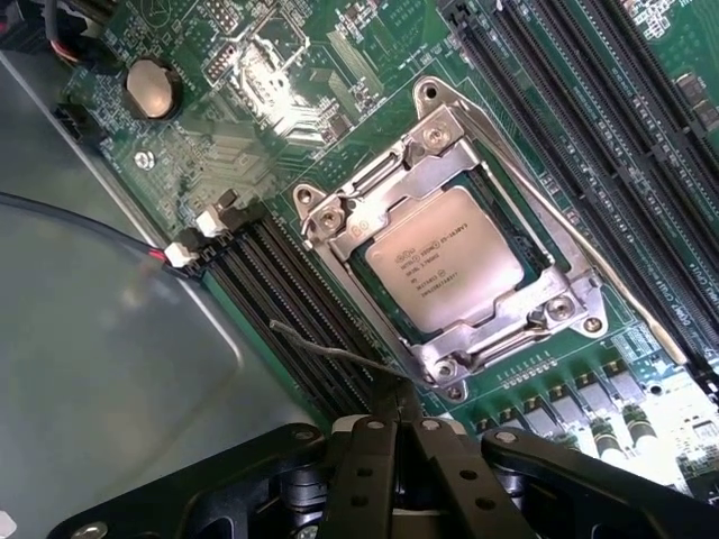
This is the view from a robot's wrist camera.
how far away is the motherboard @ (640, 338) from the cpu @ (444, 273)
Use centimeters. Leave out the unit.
7.0
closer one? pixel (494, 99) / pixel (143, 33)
pixel (494, 99)
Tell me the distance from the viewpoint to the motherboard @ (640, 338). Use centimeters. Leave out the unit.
14.8
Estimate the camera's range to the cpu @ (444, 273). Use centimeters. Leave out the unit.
15.2
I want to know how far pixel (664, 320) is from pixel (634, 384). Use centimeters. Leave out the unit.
2.4
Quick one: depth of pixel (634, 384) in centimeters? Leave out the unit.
14.6
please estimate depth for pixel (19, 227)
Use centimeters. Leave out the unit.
14.4
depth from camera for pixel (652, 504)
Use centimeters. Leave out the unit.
7.6
